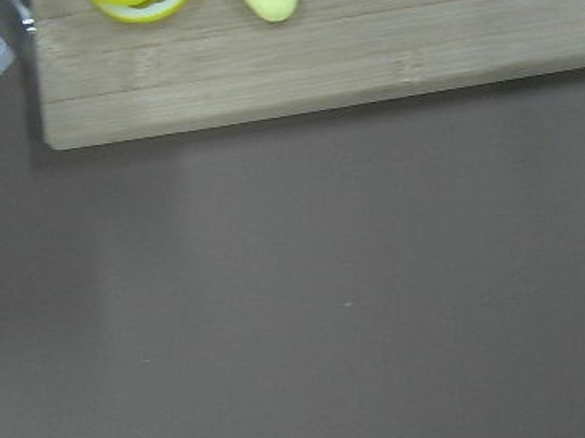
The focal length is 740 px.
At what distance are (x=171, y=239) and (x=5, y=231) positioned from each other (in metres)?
0.082

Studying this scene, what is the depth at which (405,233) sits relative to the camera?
375 mm

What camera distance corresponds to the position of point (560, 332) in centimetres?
36.4

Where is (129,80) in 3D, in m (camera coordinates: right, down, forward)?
(-0.081, -0.069, 0.380)

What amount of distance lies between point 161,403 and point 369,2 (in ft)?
0.744

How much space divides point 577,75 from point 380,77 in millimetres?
108

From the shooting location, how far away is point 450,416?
0.358m

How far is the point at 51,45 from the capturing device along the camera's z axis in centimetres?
38.5

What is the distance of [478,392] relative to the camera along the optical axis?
0.359 m

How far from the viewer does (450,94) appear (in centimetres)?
38.8

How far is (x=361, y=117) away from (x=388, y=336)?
0.115 metres

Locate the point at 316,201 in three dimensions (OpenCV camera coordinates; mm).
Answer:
(12, -9, 379)

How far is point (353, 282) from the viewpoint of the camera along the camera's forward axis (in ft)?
1.217

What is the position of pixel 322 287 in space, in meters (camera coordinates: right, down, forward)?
(0.015, 0.034, 0.371)

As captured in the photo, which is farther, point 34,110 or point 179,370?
point 34,110

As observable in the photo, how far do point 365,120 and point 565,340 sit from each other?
151 mm

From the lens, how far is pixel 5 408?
0.364 m

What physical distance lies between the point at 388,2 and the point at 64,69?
16.7cm

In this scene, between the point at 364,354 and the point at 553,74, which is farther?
the point at 553,74

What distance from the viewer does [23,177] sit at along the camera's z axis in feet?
1.265
